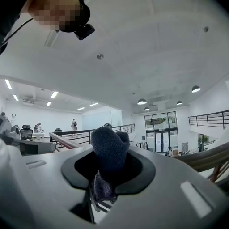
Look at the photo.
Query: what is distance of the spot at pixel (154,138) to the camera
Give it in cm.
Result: 593 cm
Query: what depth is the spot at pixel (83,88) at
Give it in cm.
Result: 192 cm
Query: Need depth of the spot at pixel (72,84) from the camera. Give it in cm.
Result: 160 cm
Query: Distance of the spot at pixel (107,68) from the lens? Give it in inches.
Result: 93 in
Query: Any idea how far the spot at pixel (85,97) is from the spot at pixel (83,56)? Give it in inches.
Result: 54 in
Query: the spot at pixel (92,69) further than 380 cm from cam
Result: no
